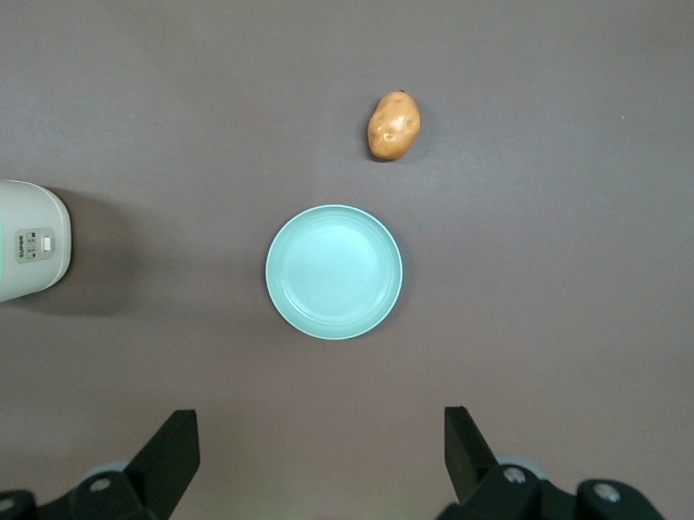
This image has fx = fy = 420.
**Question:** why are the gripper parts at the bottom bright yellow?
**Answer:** they're actually black, not yellow

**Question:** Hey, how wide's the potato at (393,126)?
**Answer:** ~0.064 meters

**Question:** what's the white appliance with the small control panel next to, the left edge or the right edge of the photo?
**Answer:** it's next to the left edge of the photo.

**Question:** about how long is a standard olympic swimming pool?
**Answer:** an olympic swimming pool is 50 metres long.

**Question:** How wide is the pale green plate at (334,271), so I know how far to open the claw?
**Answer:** ~0.199 meters

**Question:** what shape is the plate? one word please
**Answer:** round

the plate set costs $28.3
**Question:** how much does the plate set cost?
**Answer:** the plate set costs $28.3.

